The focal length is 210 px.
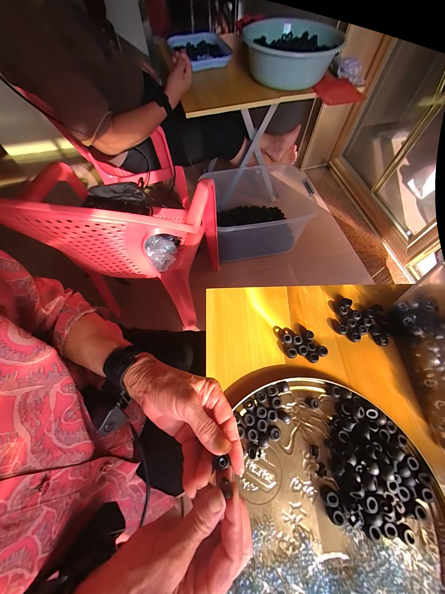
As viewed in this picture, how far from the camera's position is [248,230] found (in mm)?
821

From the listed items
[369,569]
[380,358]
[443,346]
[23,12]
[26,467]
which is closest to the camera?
[26,467]

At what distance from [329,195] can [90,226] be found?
135.5cm

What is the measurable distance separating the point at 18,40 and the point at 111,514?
960mm

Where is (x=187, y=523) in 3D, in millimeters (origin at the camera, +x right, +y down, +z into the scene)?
(-30, 195, 184)

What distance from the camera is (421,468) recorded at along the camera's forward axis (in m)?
0.270

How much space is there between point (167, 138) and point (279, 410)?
3.030 ft

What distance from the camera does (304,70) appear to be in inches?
23.82

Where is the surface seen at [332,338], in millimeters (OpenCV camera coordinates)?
(187, 71, 361)

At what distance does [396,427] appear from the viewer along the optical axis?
29.2cm

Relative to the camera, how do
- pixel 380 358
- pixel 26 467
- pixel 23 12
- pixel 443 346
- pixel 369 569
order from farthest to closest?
pixel 23 12
pixel 380 358
pixel 443 346
pixel 369 569
pixel 26 467

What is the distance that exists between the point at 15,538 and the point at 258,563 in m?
0.243

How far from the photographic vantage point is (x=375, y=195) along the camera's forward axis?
109.9cm

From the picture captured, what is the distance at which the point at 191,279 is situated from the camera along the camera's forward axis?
104.9 cm

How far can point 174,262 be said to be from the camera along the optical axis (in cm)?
65.0

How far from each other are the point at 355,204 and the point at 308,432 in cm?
131.1

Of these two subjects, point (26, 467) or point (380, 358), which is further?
point (380, 358)

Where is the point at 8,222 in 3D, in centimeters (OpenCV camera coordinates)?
(-33.5, -11.7, 33.5)

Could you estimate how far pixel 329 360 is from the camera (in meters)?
0.347

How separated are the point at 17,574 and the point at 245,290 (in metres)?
0.398

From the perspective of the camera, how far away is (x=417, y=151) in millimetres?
1287

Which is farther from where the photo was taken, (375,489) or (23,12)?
(23,12)

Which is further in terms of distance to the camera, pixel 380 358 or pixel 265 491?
pixel 380 358
